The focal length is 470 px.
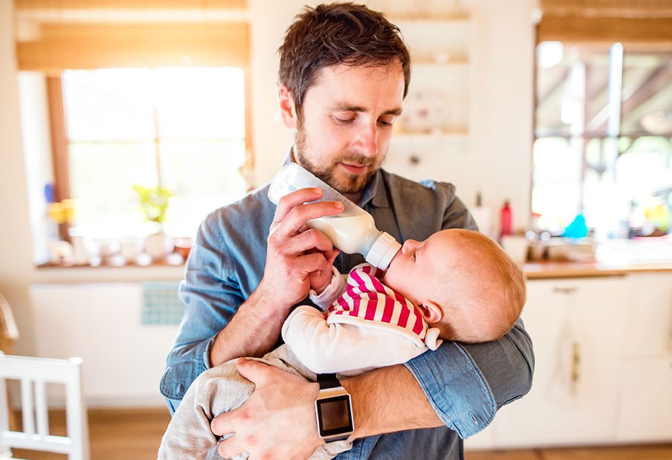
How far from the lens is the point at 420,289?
94 cm

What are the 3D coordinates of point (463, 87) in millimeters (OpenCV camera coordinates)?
(812, -908, 3012)

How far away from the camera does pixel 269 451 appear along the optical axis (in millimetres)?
795

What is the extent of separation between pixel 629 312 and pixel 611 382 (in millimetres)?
398

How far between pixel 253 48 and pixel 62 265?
184 cm

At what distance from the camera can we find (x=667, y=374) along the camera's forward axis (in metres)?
2.58

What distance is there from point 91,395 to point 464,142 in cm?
289

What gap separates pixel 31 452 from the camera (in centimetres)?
267

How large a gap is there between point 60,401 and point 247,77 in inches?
96.7

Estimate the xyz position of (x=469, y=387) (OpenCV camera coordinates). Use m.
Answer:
(0.23, 0.27, 0.82)

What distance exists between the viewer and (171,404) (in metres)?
0.99

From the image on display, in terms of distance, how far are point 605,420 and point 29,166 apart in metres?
3.75

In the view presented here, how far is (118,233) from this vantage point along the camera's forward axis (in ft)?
10.9

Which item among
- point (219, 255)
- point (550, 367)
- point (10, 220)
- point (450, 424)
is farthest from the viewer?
point (10, 220)

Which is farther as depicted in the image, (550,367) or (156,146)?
(156,146)

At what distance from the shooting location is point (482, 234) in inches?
38.8

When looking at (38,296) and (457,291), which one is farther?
(38,296)

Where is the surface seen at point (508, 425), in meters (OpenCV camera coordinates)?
(0.95, 1.08, 2.62)

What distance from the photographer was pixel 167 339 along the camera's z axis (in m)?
2.98

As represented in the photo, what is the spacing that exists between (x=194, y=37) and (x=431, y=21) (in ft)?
4.64

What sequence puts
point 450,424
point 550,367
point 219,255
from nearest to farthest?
1. point 450,424
2. point 219,255
3. point 550,367

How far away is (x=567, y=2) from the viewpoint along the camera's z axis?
2.83 metres

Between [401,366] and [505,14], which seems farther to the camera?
[505,14]
